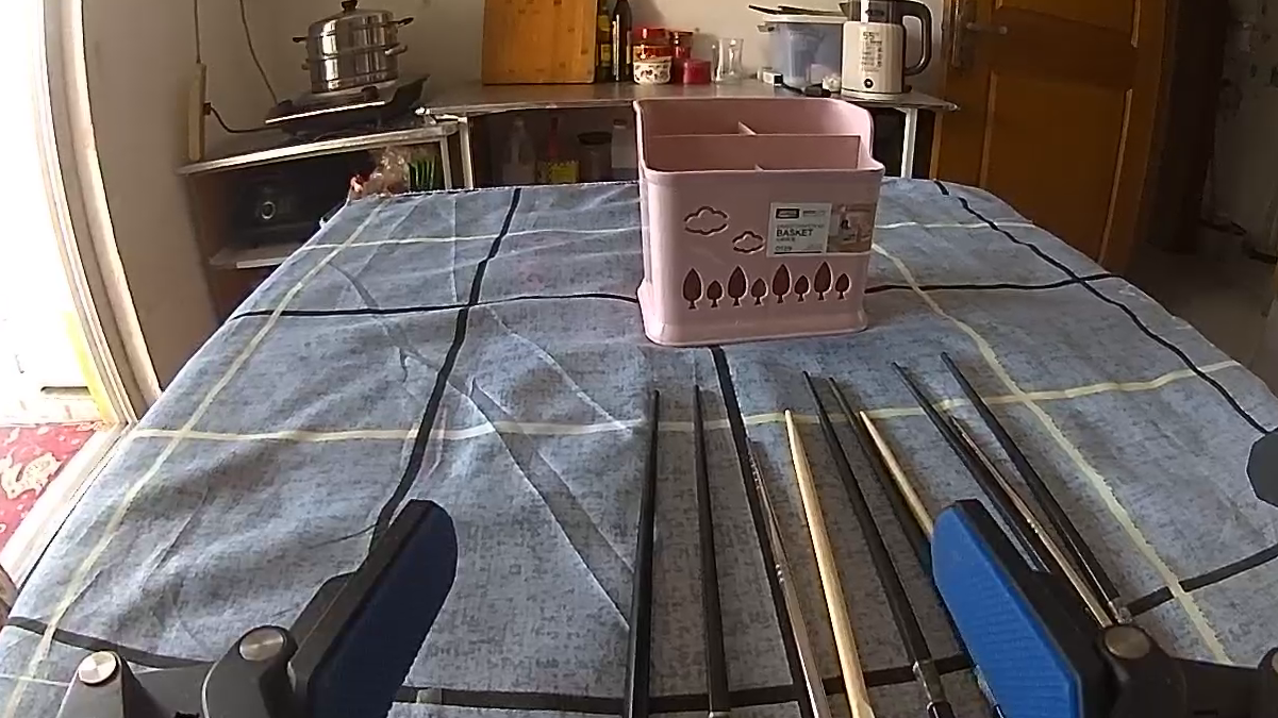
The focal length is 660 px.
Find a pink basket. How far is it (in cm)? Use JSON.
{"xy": [754, 193], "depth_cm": 37.1}
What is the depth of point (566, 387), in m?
0.35
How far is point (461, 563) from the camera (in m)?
0.24
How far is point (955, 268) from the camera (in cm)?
50.8
